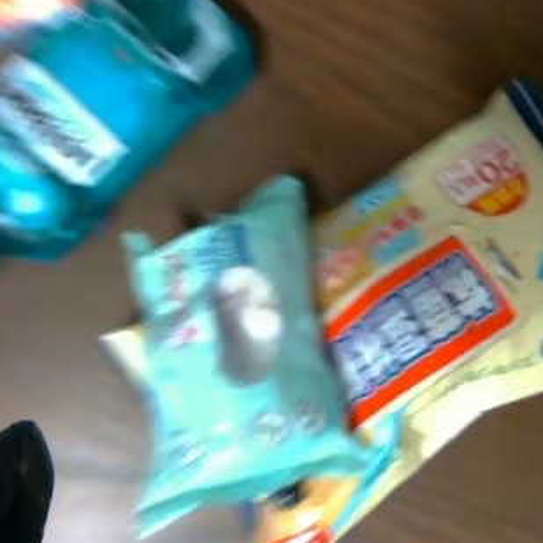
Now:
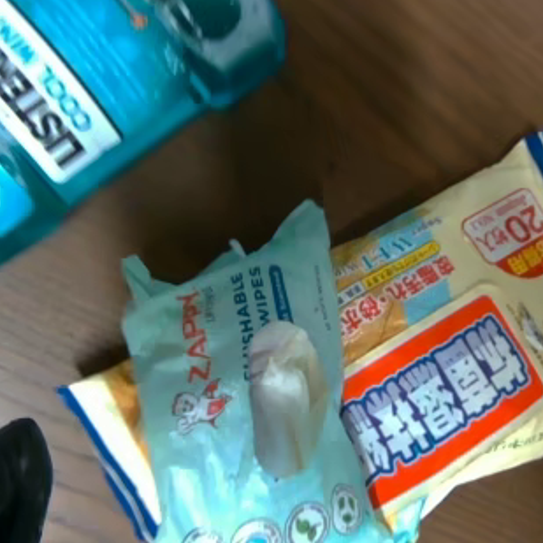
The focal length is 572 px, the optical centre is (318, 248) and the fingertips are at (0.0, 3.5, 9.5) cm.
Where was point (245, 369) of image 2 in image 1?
[209, 305]
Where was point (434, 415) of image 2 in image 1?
[401, 343]
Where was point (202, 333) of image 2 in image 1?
[182, 281]
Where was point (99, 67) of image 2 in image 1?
[105, 99]
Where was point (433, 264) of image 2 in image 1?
[403, 214]
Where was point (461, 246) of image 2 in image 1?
[430, 195]
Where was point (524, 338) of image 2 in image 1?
[492, 269]
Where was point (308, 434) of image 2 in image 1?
[261, 354]
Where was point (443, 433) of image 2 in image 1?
[409, 357]
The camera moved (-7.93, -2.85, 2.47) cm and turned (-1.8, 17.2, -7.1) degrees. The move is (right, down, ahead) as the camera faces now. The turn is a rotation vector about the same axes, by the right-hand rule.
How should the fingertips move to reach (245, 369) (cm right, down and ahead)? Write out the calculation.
In image 1: (209, 305)
Lens distortion: small
With the camera's turn undone = (209, 305) rotated by (1.8, -17.2, 7.1) degrees = (9, 265)
Disparity in x = 9 - 245 = -236 px
Pixels from centre = 9 - 318 = -309 px
Depth = (focal length * move right - pixels from centre * move ahead) / disparity = (572 * (-7.93) - (-309) * 2.47) / (-236) = (-4535.96 - (-763.23)) / (-236) = -3772.73 / (-236) = 16.0 cm
Right of the camera = (x - centre x) * depth / focal length = (245 - 318) * 16.0 / 572 = -2.0 cm
Down from the camera = (y - centre y) * depth / focal length = (369 - 248) * 16.0 / 572 = 3.4 cm
Offset = (right, down, depth) - fingertips = (-2.0, 3.4, 16.0) - (0.0, 3.5, 9.5) = (-2.0, -0.1, 6.5) cm
Would closing now pinch that exact spot? no
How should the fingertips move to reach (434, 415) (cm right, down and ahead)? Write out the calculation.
In image 1: (401, 343)
Lens distortion: small
With the camera's turn undone = (401, 343) rotated by (1.8, -17.2, 7.1) degrees = (217, 324)
Disparity in x = 217 - 434 = -217 px
Pixels from centre = 217 - 318 = -101 px
Depth = (focal length * move right - pixels from centre * move ahead) / disparity = (572 * (-7.93) - (-101) * 2.47) / (-217) = (-4535.96 - (-249.47)) / (-217) = -4286.49 / (-217) = 19.8 cm
Right of the camera = (x - centre x) * depth / focal length = (434 - 318) * 19.8 / 572 = 4.0 cm
Down from the camera = (y - centre y) * depth / focal length = (415 - 248) * 19.8 / 572 = 5.8 cm
Offset = (right, down, depth) - fingertips = (4.0, 5.8, 19.8) - (0.0, 3.5, 9.5) = (4.0, 2.3, 10.3) cm
Would closing now pinch that exact spot? no
